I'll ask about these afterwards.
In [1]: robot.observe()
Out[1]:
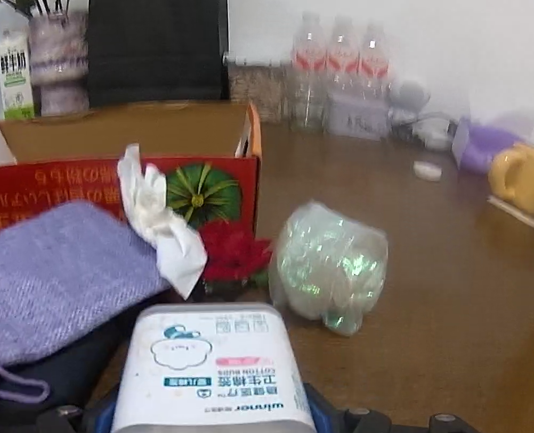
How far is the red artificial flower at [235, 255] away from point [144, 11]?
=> 61.1 centimeters
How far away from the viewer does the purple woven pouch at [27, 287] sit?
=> 15.2 centimeters
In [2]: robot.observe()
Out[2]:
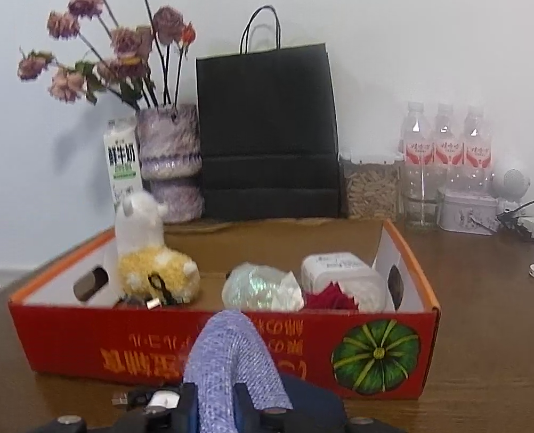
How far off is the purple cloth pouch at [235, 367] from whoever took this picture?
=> 14.2 centimeters
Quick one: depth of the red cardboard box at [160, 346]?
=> 25.6 centimeters
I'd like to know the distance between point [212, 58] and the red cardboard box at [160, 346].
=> 60.4 centimeters
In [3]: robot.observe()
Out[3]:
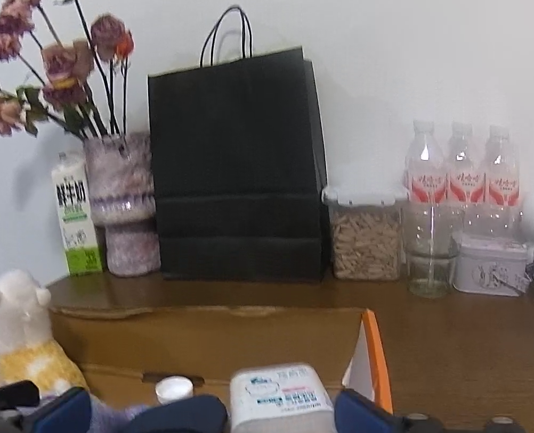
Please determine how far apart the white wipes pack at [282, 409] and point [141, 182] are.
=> 49.0 centimeters
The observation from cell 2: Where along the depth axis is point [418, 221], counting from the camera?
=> 66.2 centimeters
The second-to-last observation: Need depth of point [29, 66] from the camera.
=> 67.8 centimeters
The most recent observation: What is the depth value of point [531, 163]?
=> 53.9 centimeters
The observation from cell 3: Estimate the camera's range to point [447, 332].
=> 37.7 centimeters
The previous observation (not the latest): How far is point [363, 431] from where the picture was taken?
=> 8.0 centimeters
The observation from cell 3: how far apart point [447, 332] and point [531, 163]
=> 36.3 centimeters
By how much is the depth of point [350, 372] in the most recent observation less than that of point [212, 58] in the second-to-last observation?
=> 42.8 centimeters
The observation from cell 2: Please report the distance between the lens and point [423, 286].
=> 26.3 centimeters
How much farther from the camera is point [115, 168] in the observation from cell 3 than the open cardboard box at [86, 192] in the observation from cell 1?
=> 36.3 centimeters
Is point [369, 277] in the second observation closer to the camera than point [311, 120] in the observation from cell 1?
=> yes
